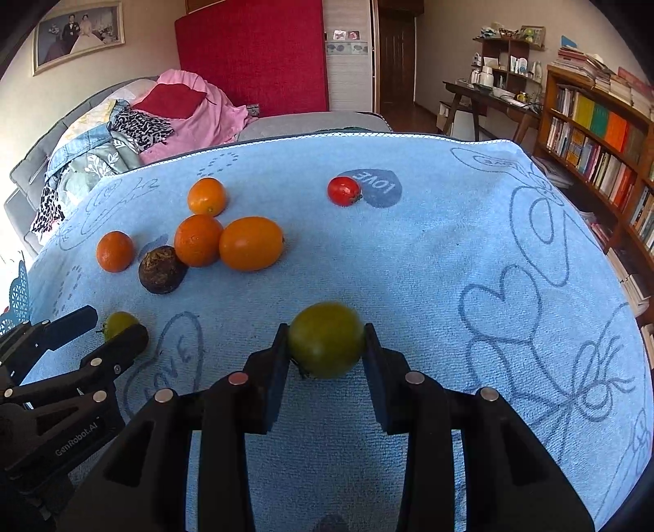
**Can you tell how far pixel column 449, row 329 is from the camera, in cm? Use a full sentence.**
Judging by eye, pixel column 449, row 329 is 12.9 centimeters from the camera.

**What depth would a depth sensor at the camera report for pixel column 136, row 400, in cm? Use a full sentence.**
In camera coordinates, pixel column 136, row 400 has a depth of 10.6 centimeters.

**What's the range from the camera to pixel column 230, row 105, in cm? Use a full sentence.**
The camera is separated from pixel column 230, row 105 by 164.5 centimeters.

